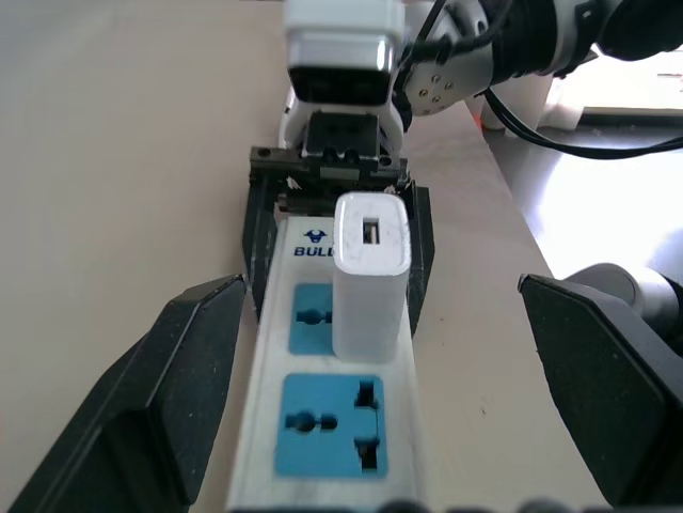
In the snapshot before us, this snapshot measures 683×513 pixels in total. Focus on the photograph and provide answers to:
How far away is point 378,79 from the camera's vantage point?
0.170 m

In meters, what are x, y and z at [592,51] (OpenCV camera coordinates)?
(0.163, -0.133, 0.269)

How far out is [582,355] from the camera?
0.079 meters

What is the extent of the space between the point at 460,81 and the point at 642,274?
241 millimetres

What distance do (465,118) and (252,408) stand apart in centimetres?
30.3

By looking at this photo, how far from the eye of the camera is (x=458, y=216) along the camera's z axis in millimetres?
265

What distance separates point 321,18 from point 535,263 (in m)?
0.166

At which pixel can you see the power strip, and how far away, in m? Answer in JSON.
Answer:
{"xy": [321, 422], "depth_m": 0.131}

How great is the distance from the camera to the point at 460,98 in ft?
0.901

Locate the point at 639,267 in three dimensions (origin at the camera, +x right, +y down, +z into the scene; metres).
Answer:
(0.263, 0.009, 0.366)

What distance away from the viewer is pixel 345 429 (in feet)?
0.419

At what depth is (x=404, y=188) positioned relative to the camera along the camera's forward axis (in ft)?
0.682

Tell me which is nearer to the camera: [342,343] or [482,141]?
[342,343]

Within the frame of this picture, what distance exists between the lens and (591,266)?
389 millimetres

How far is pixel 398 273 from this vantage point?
117 millimetres

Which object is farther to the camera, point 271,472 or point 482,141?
point 482,141

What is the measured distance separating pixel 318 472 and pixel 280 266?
8.1cm

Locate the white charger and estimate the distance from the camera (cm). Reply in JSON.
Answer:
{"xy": [372, 273], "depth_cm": 11.7}

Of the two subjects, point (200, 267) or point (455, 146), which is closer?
point (200, 267)
